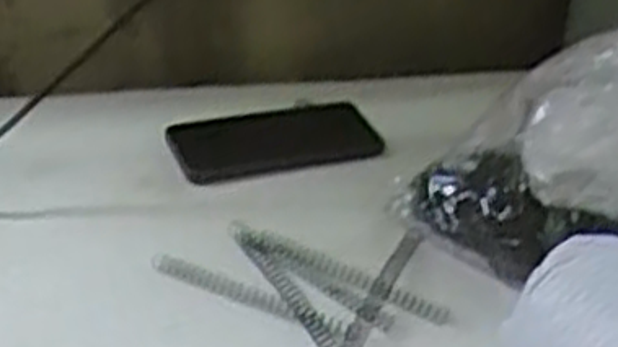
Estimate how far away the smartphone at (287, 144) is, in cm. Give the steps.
Edges: (173, 157), (371, 124)
Physical span parallel to the image plane: about 16.8 cm
Apparent span = sqrt((371 - 173)^2 + (157 - 124)^2) = 201 px
Focal length: about 1100 px
Depth = focal length * physical span / apparent span = 1100 * 16.8 / 201 = 91.9 cm
